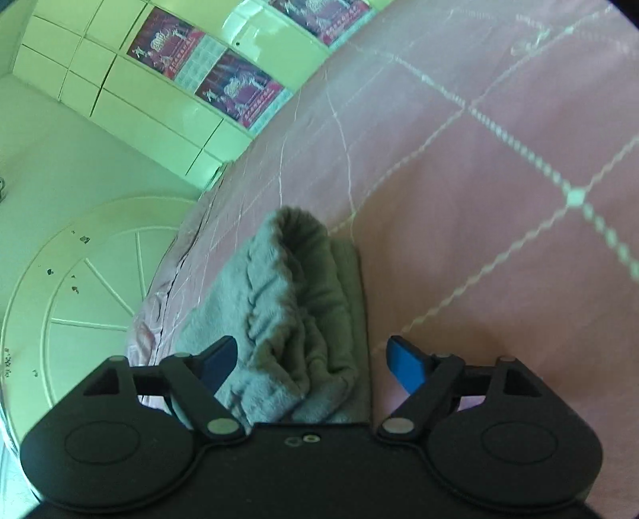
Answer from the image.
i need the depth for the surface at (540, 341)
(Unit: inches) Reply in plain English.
Estimated at 3.5 in.
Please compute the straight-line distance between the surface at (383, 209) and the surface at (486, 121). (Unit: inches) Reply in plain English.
roughly 4.2 in
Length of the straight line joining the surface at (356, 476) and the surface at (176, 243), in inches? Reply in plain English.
About 53.1 in apart.
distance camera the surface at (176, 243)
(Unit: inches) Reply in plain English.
48.2 in.
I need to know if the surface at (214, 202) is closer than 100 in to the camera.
Yes
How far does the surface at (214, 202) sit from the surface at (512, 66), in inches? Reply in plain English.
roughly 47.1 in
